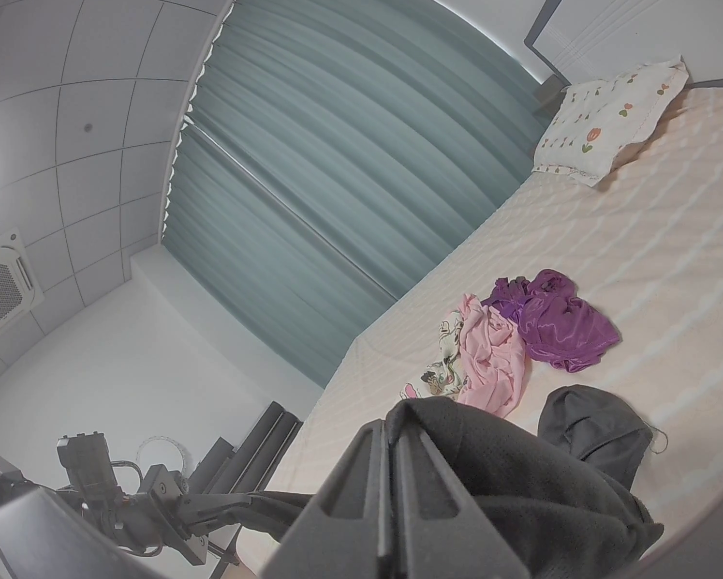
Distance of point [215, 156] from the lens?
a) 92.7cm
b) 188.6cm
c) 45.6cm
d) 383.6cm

b

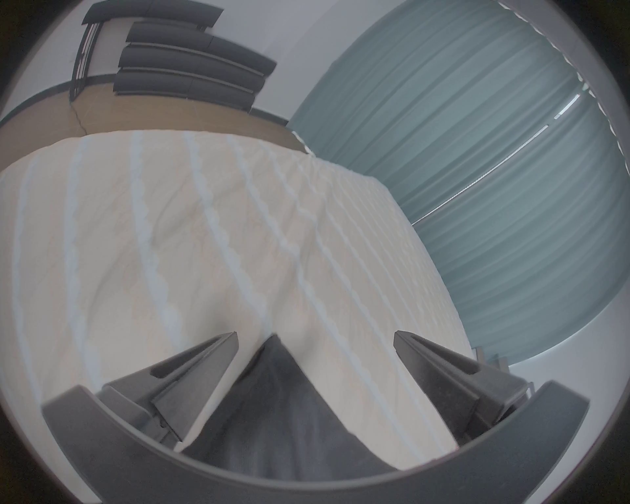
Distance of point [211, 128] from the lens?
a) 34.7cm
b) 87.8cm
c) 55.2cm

b

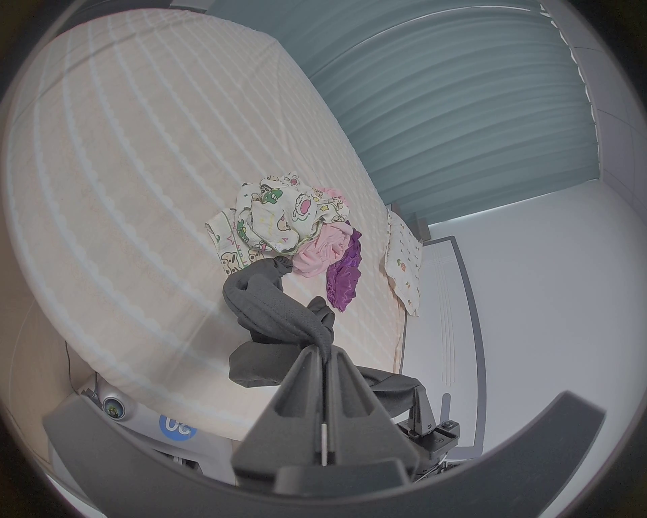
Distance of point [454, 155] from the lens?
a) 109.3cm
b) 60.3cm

a

